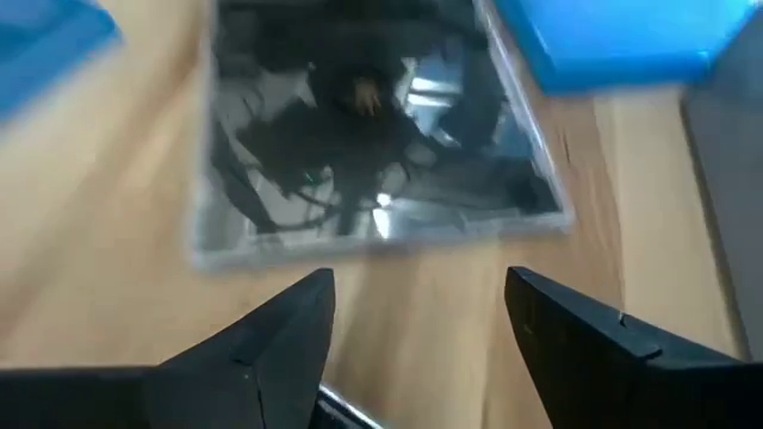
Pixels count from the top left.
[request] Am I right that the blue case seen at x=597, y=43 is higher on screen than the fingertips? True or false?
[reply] True.
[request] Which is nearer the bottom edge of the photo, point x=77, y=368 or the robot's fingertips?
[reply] Point x=77, y=368 is nearer the bottom of the photo than the robot's fingertips.
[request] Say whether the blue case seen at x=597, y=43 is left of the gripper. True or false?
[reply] false
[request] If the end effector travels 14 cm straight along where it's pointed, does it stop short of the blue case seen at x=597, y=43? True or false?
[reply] false
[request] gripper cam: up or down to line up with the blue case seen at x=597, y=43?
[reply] Should be up.
